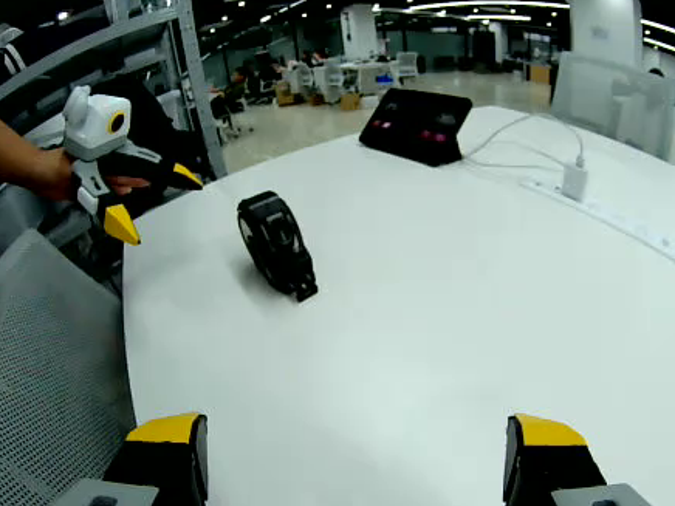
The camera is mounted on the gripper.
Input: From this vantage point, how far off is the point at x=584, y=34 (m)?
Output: ~2.441 meters
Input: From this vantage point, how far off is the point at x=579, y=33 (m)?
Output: ~2.482 meters
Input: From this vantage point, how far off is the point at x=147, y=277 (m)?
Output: ~0.392 meters
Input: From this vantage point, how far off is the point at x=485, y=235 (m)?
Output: ~0.338 meters
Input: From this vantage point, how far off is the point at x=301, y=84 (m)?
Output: ~4.665 meters
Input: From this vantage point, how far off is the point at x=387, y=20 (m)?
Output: ~4.685 meters
